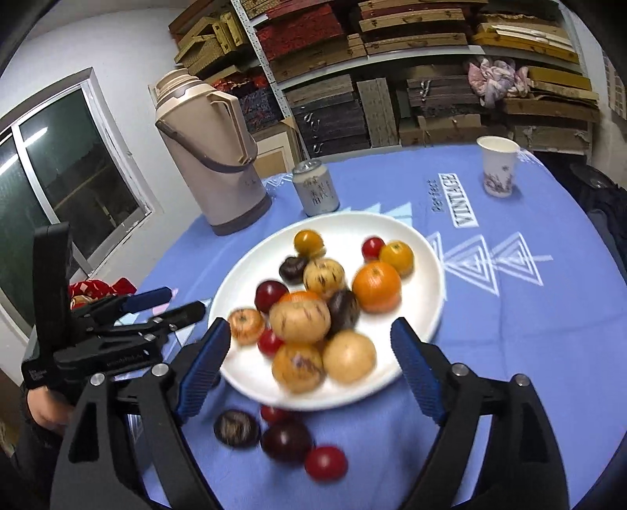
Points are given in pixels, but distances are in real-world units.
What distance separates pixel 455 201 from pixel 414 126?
108.8 cm

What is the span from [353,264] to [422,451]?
219mm

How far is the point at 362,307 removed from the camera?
0.222m

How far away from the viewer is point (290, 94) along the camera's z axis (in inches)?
45.33

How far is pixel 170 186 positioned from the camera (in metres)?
1.303

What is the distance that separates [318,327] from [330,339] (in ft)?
0.110

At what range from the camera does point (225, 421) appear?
0.555ft

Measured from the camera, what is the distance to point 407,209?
1.141 ft

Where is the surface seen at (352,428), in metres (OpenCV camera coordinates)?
(0.034, 0.137, 0.156)

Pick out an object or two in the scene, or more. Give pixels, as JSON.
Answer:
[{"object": "fruits", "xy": [325, 294]}]

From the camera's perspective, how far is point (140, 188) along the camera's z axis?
1.179m

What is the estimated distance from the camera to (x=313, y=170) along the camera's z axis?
37.0 cm

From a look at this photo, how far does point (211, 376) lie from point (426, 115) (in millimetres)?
1335

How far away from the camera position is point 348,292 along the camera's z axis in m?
0.208

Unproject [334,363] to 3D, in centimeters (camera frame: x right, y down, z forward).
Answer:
(1.9, 8.1, 17.3)

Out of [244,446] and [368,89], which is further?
[368,89]

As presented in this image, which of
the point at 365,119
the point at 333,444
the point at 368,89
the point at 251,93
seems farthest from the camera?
the point at 251,93
